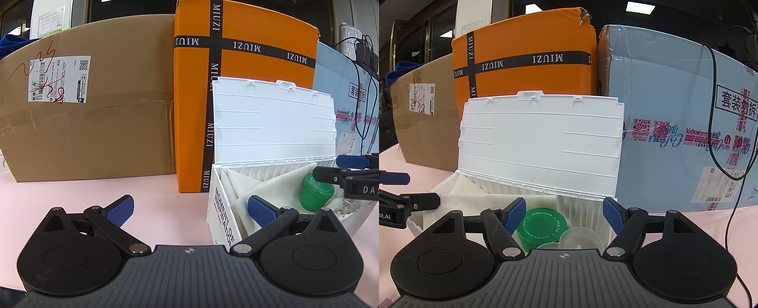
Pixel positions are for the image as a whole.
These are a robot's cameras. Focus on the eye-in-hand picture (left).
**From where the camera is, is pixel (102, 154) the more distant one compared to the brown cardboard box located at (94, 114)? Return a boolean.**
True

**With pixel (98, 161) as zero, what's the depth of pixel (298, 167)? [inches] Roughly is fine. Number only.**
-3

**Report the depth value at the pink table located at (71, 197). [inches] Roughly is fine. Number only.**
11

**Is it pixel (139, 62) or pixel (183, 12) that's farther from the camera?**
pixel (139, 62)

